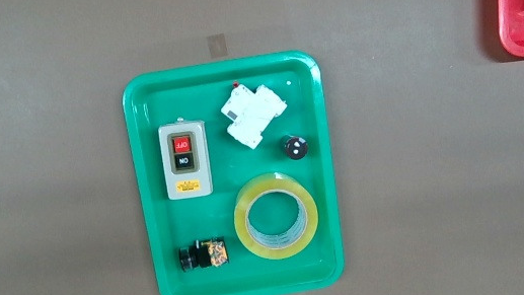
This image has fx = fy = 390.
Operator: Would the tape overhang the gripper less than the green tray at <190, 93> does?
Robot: Yes.
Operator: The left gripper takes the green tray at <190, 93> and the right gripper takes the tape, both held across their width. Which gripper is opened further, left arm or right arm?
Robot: Left arm.
